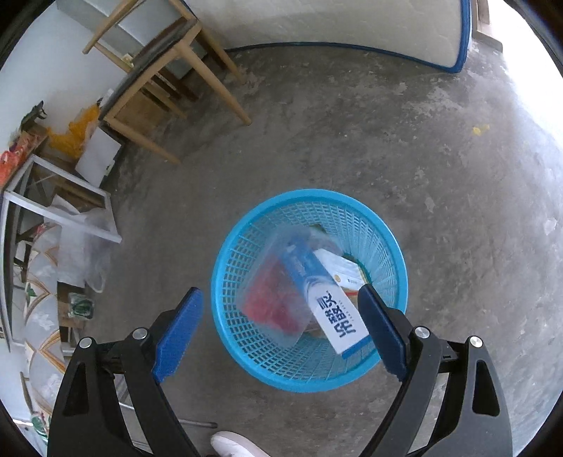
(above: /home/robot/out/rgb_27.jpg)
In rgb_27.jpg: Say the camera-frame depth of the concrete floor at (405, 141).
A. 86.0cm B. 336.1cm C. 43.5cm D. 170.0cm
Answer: C
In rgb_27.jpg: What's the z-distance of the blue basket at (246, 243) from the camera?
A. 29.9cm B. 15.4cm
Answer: A
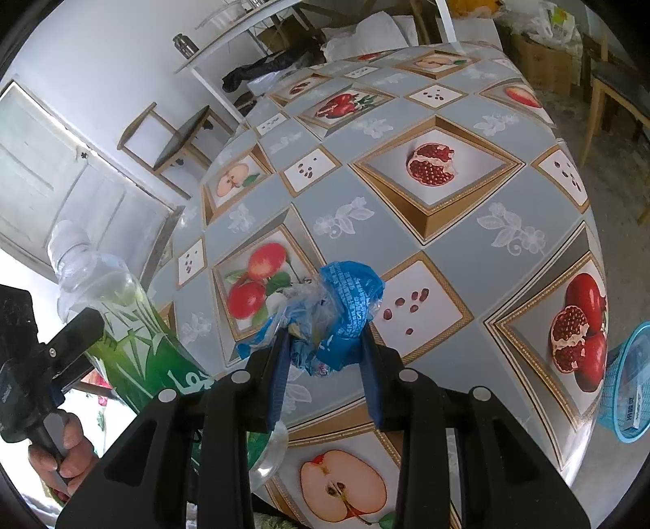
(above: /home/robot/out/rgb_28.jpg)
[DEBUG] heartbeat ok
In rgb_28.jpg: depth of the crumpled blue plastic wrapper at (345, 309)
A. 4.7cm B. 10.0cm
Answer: B
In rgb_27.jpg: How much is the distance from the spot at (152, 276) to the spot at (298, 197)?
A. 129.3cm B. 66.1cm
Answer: B
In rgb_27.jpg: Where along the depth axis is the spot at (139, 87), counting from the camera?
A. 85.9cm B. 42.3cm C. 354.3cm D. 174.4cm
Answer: B
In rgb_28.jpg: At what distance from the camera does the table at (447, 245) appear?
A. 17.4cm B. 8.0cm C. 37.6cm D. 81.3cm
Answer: A
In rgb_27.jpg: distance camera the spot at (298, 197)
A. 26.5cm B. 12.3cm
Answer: A
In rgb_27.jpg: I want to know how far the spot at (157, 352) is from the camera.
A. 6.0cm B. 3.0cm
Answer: A
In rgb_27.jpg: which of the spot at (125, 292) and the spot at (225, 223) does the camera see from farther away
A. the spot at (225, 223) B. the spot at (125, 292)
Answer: B
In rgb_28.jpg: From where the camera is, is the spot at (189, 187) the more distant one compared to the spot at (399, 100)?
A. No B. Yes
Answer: B
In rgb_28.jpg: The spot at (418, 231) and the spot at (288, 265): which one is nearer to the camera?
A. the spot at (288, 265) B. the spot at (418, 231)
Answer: B
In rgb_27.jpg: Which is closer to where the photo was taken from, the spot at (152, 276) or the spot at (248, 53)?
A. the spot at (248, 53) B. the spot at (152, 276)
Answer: B
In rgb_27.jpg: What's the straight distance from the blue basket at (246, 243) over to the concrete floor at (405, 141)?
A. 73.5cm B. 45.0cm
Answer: B
